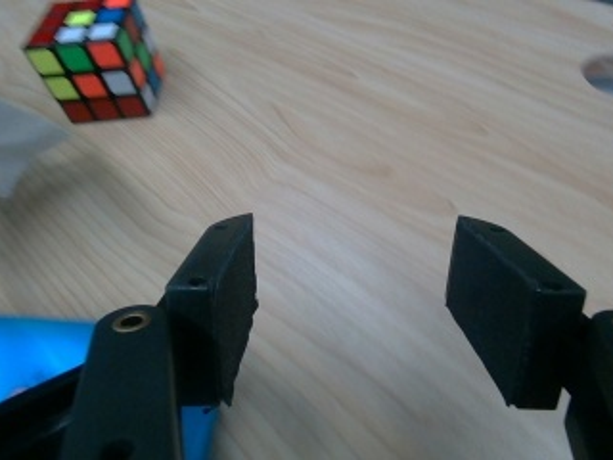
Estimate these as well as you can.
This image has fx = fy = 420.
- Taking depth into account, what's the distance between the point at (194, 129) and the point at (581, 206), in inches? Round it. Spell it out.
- Nine inches
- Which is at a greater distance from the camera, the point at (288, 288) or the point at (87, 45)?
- The point at (87, 45)
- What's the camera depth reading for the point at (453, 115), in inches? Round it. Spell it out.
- Ten inches
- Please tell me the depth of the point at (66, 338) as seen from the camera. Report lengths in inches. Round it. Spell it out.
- Seven inches
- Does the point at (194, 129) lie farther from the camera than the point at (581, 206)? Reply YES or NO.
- YES
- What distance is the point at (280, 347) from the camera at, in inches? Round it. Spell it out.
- Seven inches
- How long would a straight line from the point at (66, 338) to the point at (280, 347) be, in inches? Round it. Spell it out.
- Four inches
